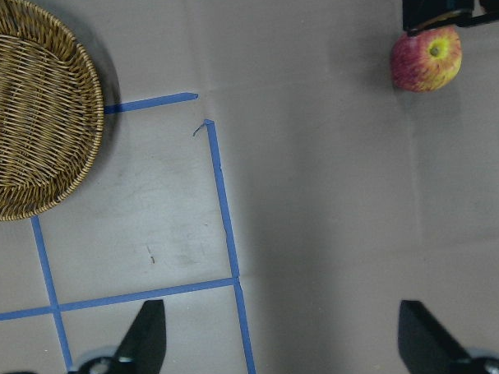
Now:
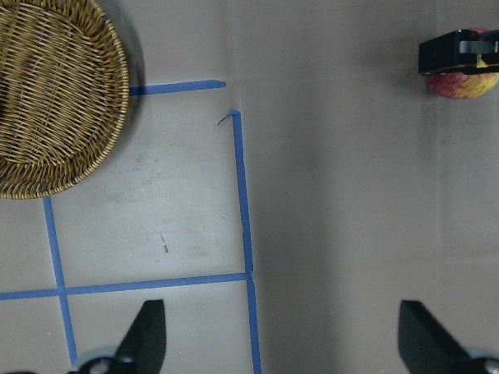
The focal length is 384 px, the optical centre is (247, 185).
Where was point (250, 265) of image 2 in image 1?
[236, 270]
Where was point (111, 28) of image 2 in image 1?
[82, 51]
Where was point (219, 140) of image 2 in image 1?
[196, 149]
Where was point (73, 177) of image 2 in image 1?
[56, 196]
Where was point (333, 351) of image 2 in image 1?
[326, 350]
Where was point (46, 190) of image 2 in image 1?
[31, 210]
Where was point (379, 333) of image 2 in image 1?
[370, 329]
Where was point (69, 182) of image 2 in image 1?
[53, 200]
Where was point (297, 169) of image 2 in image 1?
[273, 172]
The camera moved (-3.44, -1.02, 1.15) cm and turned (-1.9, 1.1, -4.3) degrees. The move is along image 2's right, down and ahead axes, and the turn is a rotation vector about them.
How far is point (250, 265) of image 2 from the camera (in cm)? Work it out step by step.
In image 1: (236, 270)
Lens distortion: small
With the camera's turn undone = (236, 270) rotated by (1.9, -1.1, 4.3) degrees = (223, 255)
Shift in x = 223 - 250 = -27 px
Pixels from centre = 223 - 247 = -24 px
Depth = (focal length × move right - pixels from centre × move ahead) / shift = (384 × (-3.44) - (-24) × 1.15) / (-27) = (-1320.96 - (-27.6)) / (-27) = -1293.36 / (-27) = 47.9 cm
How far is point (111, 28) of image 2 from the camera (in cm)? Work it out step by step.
In image 1: (82, 51)
Lens distortion: small
With the camera's turn undone = (82, 51) rotated by (1.9, -1.1, 4.3) degrees = (82, 23)
Shift in x = 82 - 111 = -29 px
Pixels from centre = 82 - 247 = -165 px
Depth = (focal length × move right - pixels from centre × move ahead) / shift = (384 × (-3.44) - (-165) × 1.15) / (-29) = (-1320.96 - (-189.75)) / (-29) = -1131.21 / (-29) = 39.0 cm
